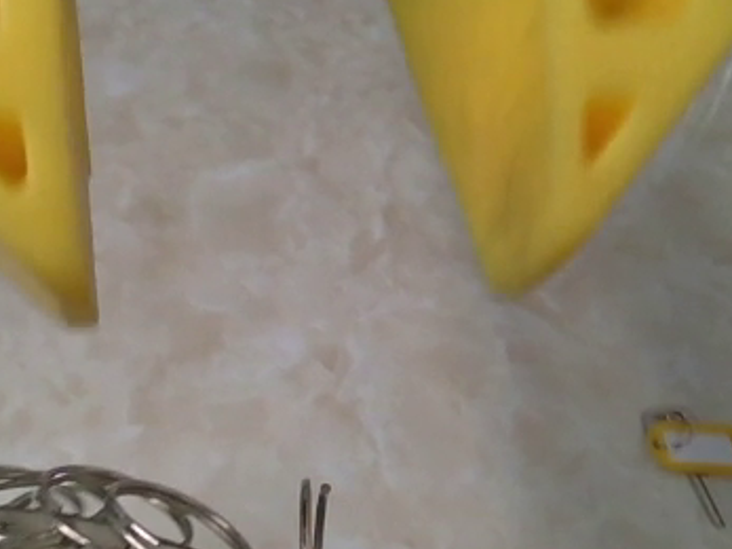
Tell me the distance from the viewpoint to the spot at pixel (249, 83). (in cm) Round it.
Around 47 cm.
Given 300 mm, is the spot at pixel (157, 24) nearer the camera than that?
Nope.
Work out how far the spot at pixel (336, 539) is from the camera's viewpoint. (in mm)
Around 294 mm.
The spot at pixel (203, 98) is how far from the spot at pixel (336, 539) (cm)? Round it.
Around 26 cm.
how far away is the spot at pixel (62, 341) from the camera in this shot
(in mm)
Around 337 mm.
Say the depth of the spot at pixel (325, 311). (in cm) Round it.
Around 37 cm.
